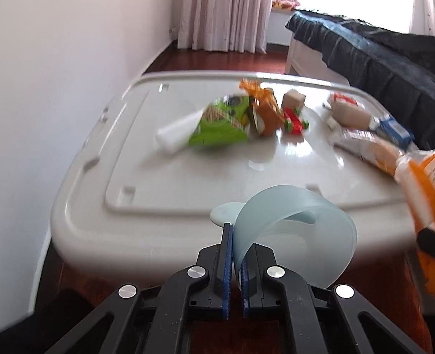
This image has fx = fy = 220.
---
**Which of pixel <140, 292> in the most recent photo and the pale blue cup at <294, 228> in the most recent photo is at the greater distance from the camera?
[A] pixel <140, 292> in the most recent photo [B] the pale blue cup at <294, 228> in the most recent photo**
B

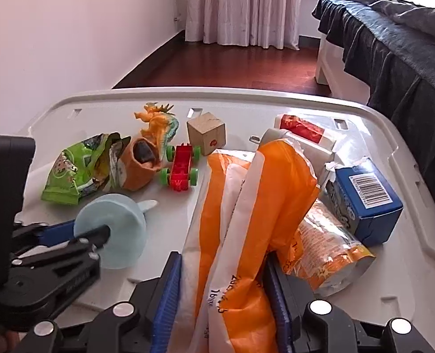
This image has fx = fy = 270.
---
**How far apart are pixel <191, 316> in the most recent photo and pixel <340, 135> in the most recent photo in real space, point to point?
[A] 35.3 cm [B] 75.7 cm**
A

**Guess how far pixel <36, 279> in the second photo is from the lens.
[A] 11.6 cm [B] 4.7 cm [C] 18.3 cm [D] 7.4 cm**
A

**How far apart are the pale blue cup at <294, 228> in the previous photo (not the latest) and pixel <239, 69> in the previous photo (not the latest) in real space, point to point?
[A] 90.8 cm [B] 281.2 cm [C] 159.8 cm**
C

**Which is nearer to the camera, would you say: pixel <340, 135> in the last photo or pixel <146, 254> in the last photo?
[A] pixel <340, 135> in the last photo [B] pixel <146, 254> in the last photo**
B

